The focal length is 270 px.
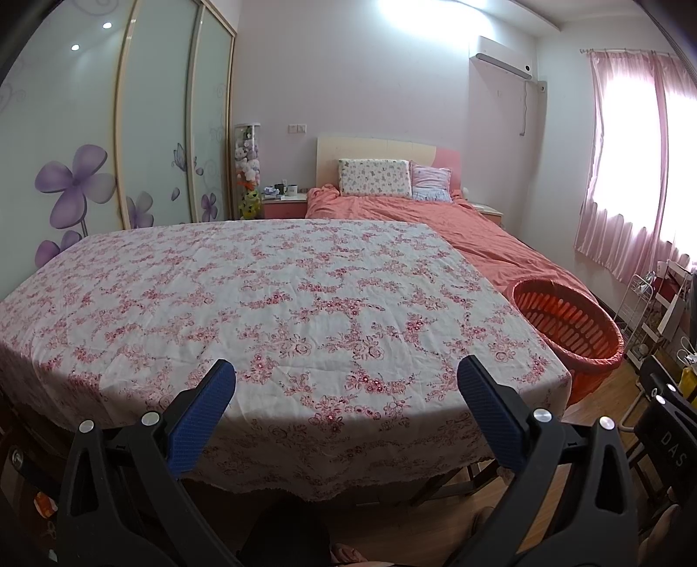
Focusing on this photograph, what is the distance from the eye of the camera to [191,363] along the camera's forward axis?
238mm

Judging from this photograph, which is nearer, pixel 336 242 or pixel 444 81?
pixel 336 242

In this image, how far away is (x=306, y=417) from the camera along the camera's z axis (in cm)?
20.3

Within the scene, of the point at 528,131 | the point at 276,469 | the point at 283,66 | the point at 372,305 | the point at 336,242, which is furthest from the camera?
the point at 528,131

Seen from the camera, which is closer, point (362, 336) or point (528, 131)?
point (362, 336)

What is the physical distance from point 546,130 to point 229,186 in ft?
12.170

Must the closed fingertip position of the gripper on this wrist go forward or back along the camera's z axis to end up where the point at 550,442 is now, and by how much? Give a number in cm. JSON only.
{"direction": "back", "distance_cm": 8.0}

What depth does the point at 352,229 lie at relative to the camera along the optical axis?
647 mm

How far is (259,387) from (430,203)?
2337mm

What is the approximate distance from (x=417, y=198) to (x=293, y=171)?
4.029ft

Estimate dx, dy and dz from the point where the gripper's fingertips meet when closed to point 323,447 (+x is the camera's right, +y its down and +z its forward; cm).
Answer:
(-2.1, 11.3, 8.1)

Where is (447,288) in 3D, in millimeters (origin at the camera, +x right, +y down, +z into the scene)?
(158, 8, 409)

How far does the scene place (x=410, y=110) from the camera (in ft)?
7.433

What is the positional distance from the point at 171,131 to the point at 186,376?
177.3 centimetres

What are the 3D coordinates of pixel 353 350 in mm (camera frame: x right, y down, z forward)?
(7, 70, 281)

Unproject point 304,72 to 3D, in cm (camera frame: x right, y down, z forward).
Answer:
(-42.2, -205.5, 199.0)

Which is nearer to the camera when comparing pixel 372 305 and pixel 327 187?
pixel 372 305

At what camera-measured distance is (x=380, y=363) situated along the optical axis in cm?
26.5

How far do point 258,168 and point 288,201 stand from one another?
0.507 meters

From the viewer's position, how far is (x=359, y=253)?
0.517 m

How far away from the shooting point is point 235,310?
32.7 centimetres

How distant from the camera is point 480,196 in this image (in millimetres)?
2757

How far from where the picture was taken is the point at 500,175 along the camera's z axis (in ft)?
8.693

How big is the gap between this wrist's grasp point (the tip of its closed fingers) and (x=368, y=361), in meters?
0.144

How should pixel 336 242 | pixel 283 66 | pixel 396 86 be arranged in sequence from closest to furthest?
1. pixel 336 242
2. pixel 283 66
3. pixel 396 86

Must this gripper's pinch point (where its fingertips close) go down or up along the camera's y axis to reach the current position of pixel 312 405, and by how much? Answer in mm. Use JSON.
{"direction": "down", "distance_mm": 70}

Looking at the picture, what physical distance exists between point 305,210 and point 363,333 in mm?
2133
